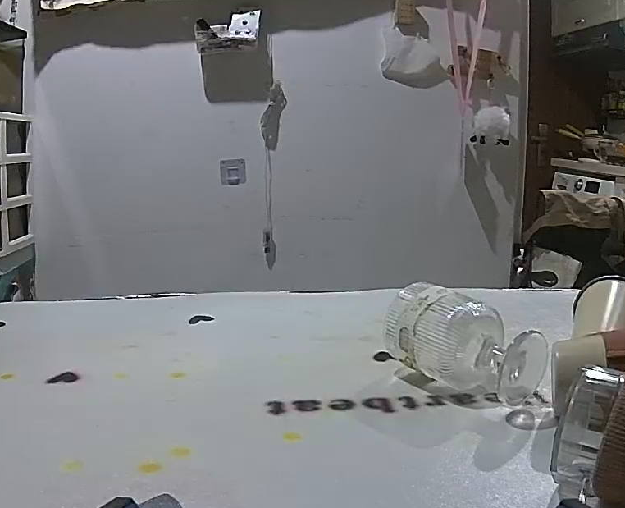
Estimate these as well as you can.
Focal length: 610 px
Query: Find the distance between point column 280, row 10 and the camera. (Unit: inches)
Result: 50.0 inches.
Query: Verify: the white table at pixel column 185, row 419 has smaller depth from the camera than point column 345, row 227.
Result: Yep.
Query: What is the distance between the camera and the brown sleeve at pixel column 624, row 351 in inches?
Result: 14.8 inches.
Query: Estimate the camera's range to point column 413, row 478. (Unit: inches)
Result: 13.2 inches.
